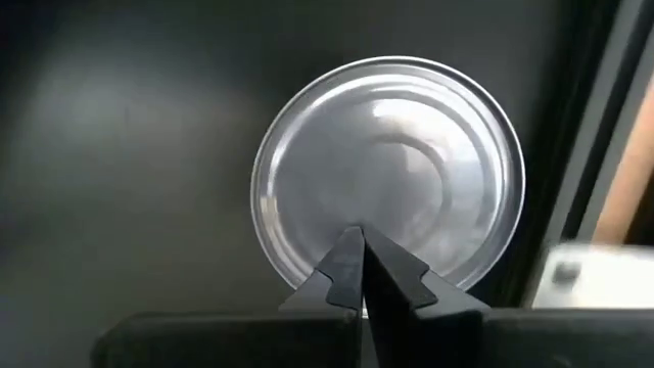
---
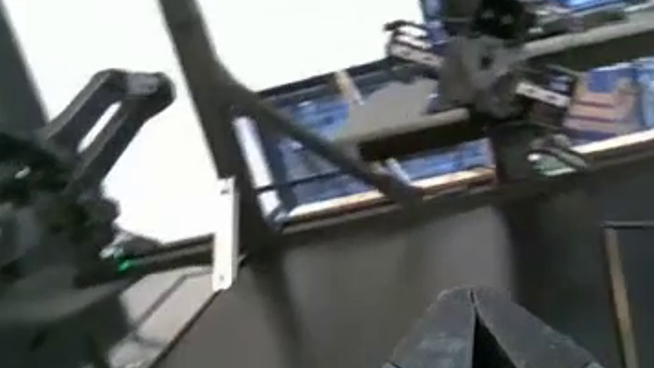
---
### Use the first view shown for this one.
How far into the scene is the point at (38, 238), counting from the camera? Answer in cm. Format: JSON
{"value_cm": 14.3}

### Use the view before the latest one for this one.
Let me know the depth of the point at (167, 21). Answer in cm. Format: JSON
{"value_cm": 12.1}

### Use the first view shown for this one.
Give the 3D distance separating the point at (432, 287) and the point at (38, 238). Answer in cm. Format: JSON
{"value_cm": 16.5}

